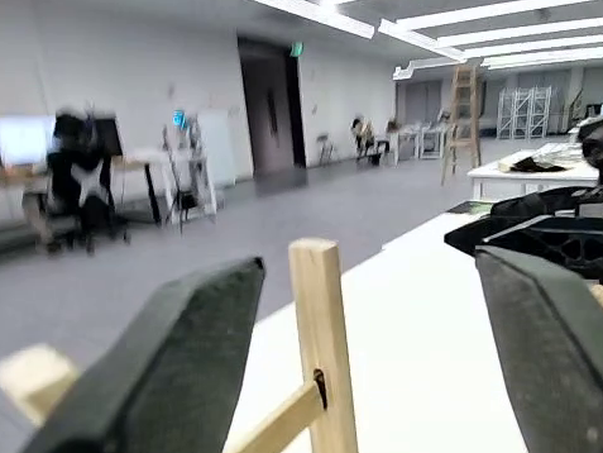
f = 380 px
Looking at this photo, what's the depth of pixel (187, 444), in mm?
64 mm

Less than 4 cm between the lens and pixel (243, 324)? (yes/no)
no

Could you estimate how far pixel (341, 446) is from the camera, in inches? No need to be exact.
9 in

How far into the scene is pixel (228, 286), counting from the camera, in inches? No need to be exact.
3 in

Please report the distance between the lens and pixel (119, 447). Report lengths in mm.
50 mm

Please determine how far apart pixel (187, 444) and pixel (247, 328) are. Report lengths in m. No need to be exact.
0.03 m

